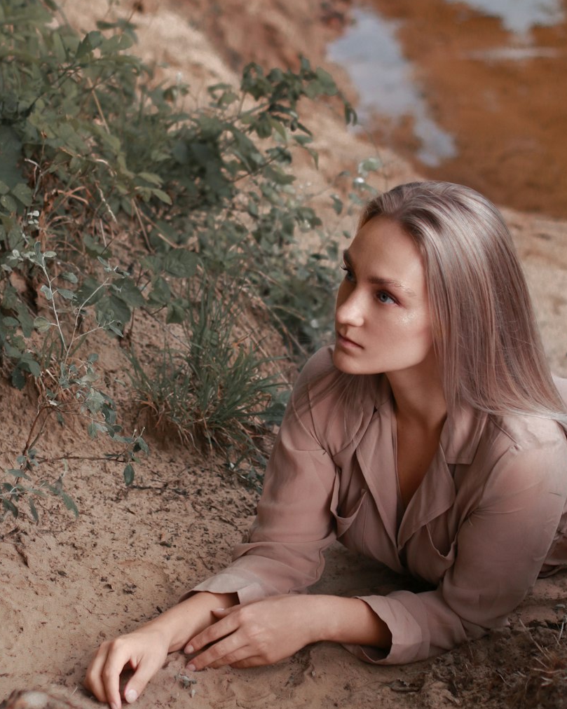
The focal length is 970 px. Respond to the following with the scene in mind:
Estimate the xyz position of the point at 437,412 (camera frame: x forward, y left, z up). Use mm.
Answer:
(2202, -348, -131)

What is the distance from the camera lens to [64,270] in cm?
294

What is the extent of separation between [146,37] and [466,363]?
14.3ft

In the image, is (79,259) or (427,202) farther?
(79,259)

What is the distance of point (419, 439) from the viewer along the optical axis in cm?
225

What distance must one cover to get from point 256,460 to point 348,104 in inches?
47.9

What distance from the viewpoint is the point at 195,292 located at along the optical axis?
132 inches

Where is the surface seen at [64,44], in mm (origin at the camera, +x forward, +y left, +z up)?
(3207, 716, 1014)

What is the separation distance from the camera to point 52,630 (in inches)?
82.4

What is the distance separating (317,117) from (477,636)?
488 centimetres

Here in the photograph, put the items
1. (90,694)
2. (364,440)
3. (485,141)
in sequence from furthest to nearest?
(485,141)
(364,440)
(90,694)

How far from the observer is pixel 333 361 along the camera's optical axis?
6.98ft

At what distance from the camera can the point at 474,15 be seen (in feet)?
30.2

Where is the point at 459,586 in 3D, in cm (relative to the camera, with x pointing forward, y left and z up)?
(214, -39, -51)

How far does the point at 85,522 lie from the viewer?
2474mm

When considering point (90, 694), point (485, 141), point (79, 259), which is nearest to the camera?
point (90, 694)

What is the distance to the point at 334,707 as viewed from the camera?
2.01 meters

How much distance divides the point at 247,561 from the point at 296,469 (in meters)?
0.24

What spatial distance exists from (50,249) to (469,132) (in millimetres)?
4815

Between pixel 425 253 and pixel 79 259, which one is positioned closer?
pixel 425 253

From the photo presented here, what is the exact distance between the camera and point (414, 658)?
2131mm

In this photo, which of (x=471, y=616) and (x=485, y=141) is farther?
(x=485, y=141)

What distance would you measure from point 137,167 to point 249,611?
179 centimetres
